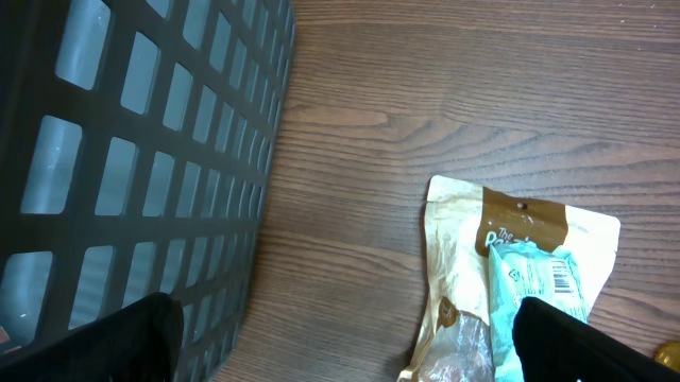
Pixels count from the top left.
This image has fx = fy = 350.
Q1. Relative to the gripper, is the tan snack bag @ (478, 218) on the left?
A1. Nope.

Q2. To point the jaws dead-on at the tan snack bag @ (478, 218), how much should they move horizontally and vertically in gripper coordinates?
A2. Right: 0.109 m and down: 0.066 m.

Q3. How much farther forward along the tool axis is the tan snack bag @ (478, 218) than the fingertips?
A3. 0.165 m.

